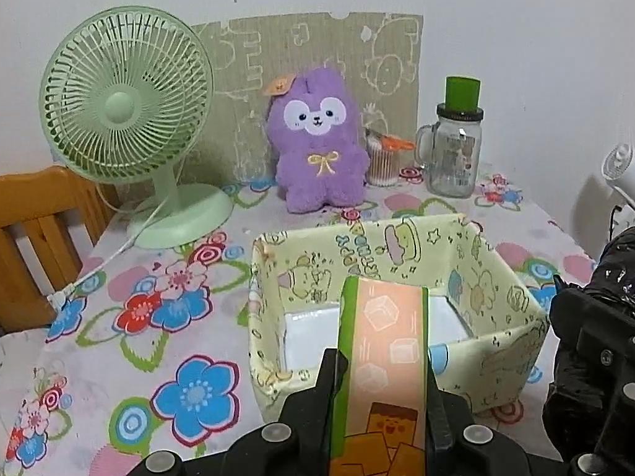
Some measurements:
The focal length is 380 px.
Question: Which object, the pale yellow cartoon-print box at <299, 272> or the purple plush toy at <313, 121>, has more distance to the camera?
Answer: the purple plush toy

Question: Depth to the green desk fan at <127, 82>, please.
Answer: about 12.0 inches

Question: I'd like to know the width of the purple plush toy at <313, 121>.
Answer: about 4.8 inches

